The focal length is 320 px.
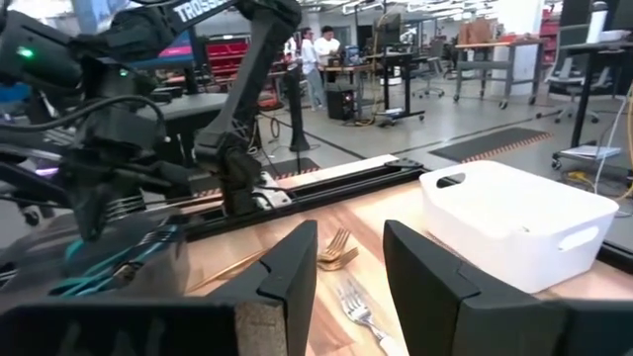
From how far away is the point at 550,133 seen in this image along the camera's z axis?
11.857 ft

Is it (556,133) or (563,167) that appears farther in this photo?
(556,133)

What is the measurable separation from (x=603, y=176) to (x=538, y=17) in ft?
9.589

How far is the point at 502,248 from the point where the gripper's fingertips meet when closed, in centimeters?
30.6

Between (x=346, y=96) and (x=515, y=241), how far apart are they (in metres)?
4.744

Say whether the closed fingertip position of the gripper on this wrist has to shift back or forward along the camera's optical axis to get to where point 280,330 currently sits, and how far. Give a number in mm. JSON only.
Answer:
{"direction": "back", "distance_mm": 51}

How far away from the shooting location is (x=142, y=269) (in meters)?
0.340

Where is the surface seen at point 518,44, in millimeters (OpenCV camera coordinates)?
(2708, -1850, 4347)

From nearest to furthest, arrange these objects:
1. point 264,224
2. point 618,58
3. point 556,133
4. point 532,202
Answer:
point 532,202
point 264,224
point 618,58
point 556,133

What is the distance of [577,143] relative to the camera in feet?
9.426

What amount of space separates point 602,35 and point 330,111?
335.2 centimetres

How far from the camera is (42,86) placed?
1.083 feet

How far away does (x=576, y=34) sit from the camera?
2807mm

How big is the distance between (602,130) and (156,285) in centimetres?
388.6

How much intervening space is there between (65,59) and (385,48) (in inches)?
176.64

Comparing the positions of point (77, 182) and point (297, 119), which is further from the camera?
point (297, 119)

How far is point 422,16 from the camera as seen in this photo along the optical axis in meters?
4.686

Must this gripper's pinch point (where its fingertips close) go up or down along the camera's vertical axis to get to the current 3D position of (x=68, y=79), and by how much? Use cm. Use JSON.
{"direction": "up", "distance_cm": 12.5}

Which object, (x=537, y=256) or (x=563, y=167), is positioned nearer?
(x=537, y=256)

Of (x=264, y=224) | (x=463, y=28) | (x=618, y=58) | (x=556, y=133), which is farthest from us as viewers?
(x=463, y=28)

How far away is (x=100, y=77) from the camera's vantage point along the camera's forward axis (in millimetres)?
364

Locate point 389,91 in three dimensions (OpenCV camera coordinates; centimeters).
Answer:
(111.2, -142.3, 519.9)

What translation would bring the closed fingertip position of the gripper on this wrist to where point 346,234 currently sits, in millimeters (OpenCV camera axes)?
(28, 63, 364)

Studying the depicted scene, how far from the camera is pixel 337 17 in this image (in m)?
4.624

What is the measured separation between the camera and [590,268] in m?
0.376

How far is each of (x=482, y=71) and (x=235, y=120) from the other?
5.547m

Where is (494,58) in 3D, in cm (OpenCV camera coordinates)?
(262.7, -182.6, 482.8)
